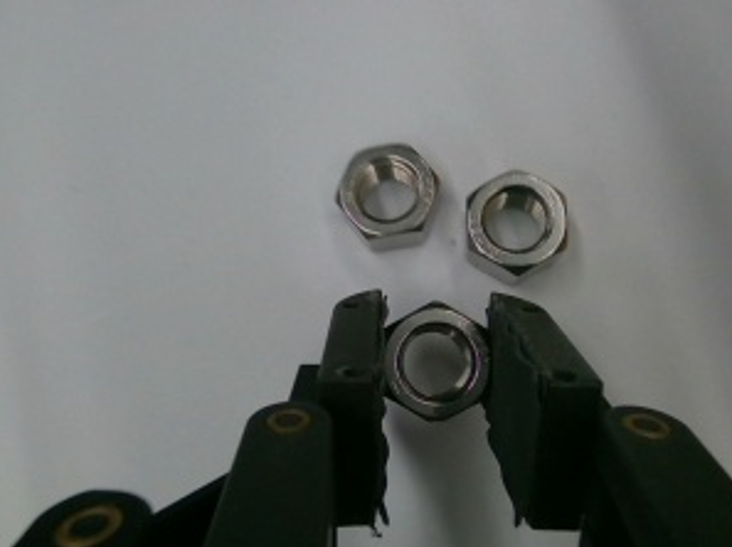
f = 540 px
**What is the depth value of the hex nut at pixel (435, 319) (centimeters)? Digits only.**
9.2

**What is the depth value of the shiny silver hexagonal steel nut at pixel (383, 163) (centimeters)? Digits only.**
12.3

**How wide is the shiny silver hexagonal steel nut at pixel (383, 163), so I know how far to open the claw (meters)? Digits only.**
0.021

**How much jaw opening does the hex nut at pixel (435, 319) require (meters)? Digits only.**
0.018

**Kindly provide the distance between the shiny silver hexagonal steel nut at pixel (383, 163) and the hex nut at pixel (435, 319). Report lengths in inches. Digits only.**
1.9

